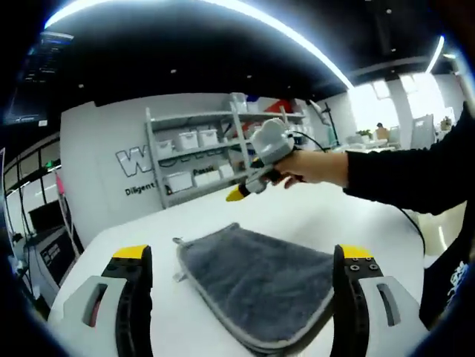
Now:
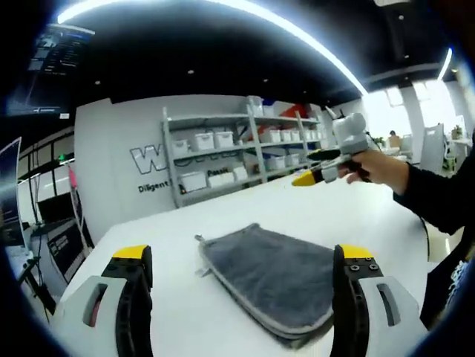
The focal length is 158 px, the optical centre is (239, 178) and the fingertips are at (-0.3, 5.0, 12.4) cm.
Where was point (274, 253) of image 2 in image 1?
[252, 256]
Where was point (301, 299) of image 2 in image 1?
[278, 308]
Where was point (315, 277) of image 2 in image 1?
[295, 282]
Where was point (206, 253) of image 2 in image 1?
[183, 257]
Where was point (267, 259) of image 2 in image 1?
[244, 262]
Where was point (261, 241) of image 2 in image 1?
[239, 242]
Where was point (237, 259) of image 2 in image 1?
[213, 263]
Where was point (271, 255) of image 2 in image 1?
[248, 258]
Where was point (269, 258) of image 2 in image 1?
[246, 261]
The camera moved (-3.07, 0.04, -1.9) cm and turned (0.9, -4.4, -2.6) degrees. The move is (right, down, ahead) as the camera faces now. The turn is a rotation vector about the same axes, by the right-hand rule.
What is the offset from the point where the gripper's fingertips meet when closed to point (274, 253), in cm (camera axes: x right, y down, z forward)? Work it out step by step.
Match in image 1: (252, 256)
Lens distortion: too large to triangulate
Depth by eye ≈ 26.5 cm
Right of the camera ≈ 6.5 cm
Down from the camera ≈ 14.1 cm
Offset = (right, down, depth) − fingertips = (6.5, 14.1, 26.5) − (-0.3, 5.0, 12.4) = (6.8, 9.1, 14.1) cm
Would closing now pinch that exact spot? no
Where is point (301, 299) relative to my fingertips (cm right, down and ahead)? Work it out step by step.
Match in image 1: (278, 308)
Lens distortion: large, but it mostly cancels out here
Corrected for the turn = (278, 308) rotated by (-0.9, 4.4, 2.6) degrees = (285, 317)
Shift in y = 317 − 299 = 18 px
Pixels from centre = 317 − 178 = 139 px
Depth = (focal length × move down − pixels from centre × move ahead) ÷ shift = (158 × 0.04 − 139 × (-1.9)) ÷ 18 = (6.32 − (-264.1)) ÷ 18 = 270.42 ÷ 18 = 15.0 cm
Right of the camera ≈ 8.1 cm
Down from the camera ≈ 15.9 cm
Offset = (right, down, depth) − fingertips = (8.1, 15.9, 15.0) − (-0.3, 5.0, 12.4) = (8.4, 10.9, 2.6) cm
Would closing now pinch that exact spot? no
